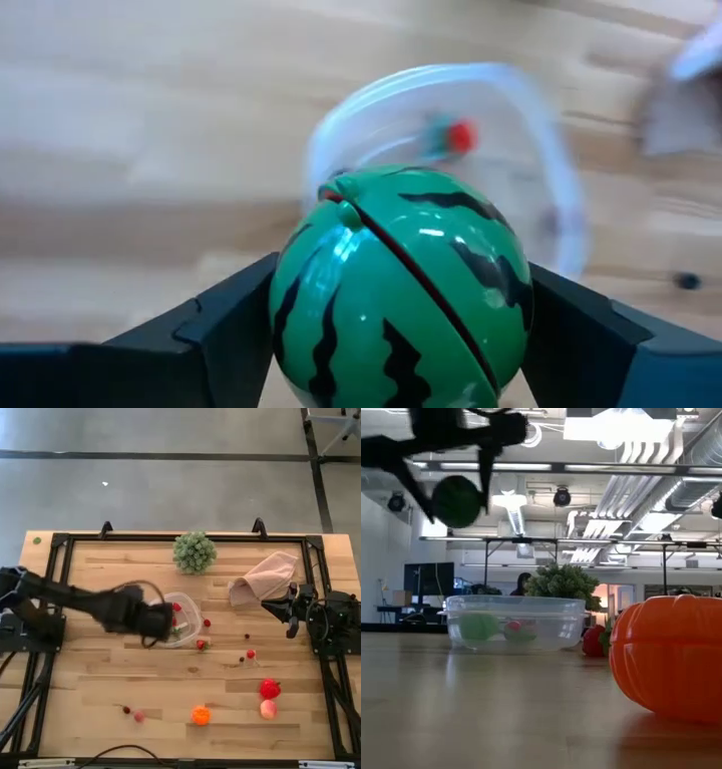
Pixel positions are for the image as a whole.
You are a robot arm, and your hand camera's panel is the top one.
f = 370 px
Straight-line distance, the spot at [449, 27] to the striped watermelon near [402, 282]?
0.273 meters

Can you see whether the spot at [580, 170] or the striped watermelon near [402, 282] is farther from the camera?
The spot at [580, 170]

Now find how far the spot at [264, 75] is from the spot at [315, 265].
0.219 meters

Say the depth of the spot at [449, 27].
0.286 meters

what depth is the spot at [264, 75] at
0.255 meters

